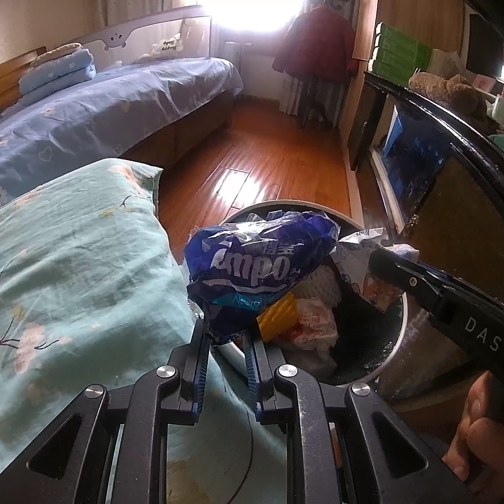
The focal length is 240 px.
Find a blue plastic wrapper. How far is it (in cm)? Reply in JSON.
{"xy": [242, 266], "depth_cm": 10.1}
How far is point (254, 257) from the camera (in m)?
0.10
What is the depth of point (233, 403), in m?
0.12
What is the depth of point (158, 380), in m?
0.07
